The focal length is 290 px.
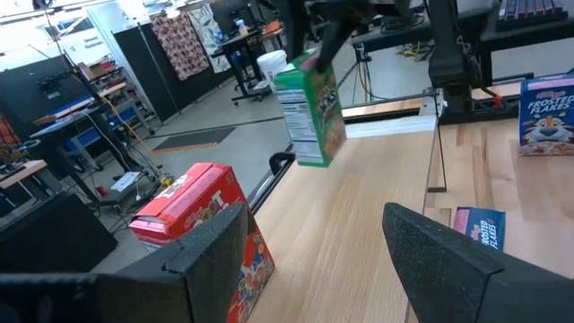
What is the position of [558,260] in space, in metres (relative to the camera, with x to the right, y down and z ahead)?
(0.312, 0.112, 0.335)

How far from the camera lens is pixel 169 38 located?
505.9 centimetres

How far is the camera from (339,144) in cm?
38.6

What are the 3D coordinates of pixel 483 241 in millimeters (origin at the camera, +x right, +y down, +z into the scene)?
(170, 68, 252)

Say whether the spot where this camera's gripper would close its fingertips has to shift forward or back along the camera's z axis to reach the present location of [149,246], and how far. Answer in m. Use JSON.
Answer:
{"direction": "forward", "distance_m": 0.086}

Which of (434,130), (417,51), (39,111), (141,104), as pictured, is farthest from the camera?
(141,104)

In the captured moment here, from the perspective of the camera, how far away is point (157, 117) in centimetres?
505.7

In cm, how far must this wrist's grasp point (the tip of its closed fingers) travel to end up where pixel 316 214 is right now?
22.5

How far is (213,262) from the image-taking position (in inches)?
2.85

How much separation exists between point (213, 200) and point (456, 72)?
0.569m

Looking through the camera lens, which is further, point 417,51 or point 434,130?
point 417,51

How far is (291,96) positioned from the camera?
32.1 centimetres

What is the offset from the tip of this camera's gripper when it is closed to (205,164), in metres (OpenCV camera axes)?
(-0.077, -0.019, 0.122)

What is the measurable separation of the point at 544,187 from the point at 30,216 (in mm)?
2615

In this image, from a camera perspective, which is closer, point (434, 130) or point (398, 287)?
point (398, 287)

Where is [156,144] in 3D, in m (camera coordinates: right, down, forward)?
(-2.003, -0.304, 4.356)

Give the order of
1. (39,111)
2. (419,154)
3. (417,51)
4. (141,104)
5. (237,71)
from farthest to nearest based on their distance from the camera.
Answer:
(141,104)
(237,71)
(417,51)
(39,111)
(419,154)

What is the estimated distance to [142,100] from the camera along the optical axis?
4.969 m

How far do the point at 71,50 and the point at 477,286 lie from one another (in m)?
5.744

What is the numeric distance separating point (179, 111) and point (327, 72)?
5.564 metres

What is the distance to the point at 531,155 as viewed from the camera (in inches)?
19.18

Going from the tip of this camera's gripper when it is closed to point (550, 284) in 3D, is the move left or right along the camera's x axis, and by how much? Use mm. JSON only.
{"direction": "right", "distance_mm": 32}

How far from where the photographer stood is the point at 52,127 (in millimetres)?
2631

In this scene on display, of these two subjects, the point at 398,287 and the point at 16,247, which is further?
the point at 16,247

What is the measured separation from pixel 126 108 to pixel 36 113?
6.372 feet

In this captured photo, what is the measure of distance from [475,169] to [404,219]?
0.508 meters

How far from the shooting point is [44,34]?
12.728 ft
